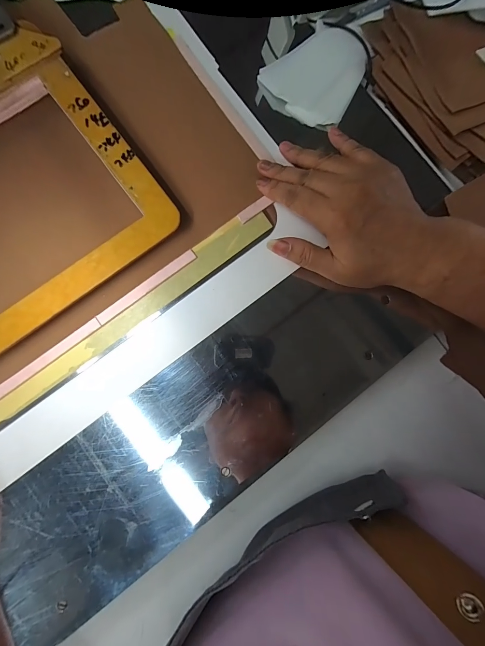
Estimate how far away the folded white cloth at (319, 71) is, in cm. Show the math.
Edge pixels: (271, 107), (364, 41)
Actual size ~ 11.2 cm
Size in pixels = sqrt((364 - 271)**2 + (107 - 41)**2) = 114 px
Focal length ~ 300 px
Depth = focal length * actual size / size in pixels = 300 * 11.2 / 114 = 29.5 cm
